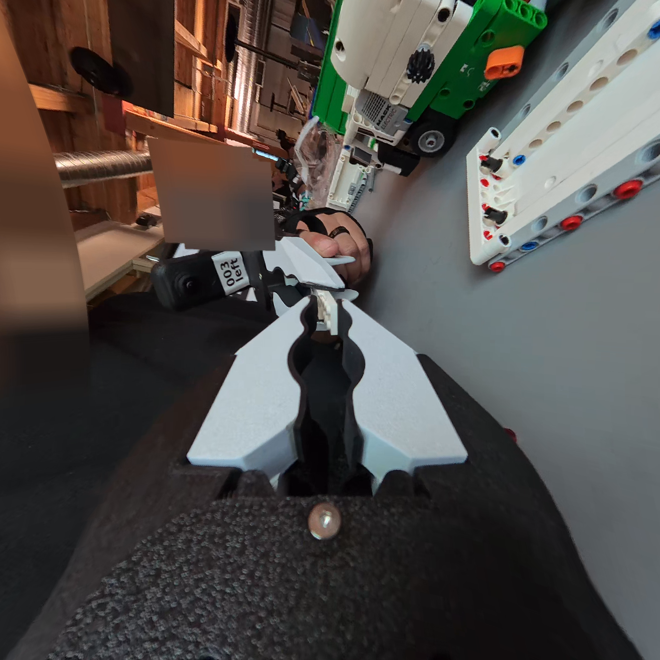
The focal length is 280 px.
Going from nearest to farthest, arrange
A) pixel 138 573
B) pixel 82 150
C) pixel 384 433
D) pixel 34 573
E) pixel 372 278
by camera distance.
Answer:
pixel 138 573 < pixel 384 433 < pixel 34 573 < pixel 372 278 < pixel 82 150

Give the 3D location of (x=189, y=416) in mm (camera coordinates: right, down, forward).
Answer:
(-37, 23, 73)

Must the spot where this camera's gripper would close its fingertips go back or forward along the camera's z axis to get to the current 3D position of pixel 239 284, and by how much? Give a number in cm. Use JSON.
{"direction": "forward", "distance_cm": 12.9}

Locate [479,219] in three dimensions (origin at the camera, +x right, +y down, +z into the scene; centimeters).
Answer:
(7.1, -5.3, 13.2)

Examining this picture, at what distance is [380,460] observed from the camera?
0.225 ft

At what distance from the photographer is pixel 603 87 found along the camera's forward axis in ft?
0.333

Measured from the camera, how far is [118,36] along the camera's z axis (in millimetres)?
2854

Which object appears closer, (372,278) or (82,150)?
(372,278)

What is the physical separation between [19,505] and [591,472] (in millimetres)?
306

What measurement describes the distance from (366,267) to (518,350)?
0.179 meters

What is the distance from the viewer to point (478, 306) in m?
0.141

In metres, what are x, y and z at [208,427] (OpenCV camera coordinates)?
(-0.031, 0.025, 0.071)

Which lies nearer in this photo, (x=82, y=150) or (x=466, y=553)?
(x=466, y=553)

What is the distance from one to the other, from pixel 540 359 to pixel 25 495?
1.018 feet

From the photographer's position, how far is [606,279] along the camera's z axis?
90mm

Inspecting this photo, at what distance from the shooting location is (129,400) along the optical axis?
0.807 feet

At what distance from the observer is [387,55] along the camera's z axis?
147 mm

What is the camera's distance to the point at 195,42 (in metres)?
4.402

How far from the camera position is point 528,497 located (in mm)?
56

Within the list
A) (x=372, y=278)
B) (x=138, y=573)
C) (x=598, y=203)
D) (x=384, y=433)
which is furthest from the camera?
(x=372, y=278)

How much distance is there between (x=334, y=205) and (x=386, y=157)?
318mm

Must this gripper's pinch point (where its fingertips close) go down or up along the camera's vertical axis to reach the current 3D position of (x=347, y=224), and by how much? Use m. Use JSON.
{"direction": "up", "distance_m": 0.087}

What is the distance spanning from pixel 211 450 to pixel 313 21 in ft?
5.214

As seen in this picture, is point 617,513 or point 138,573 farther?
point 617,513

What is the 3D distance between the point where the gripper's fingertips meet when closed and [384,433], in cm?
9.4

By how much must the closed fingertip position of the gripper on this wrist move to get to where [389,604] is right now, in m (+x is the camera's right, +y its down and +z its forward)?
(0.010, 0.055, -0.112)

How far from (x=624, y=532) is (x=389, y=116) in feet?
0.757
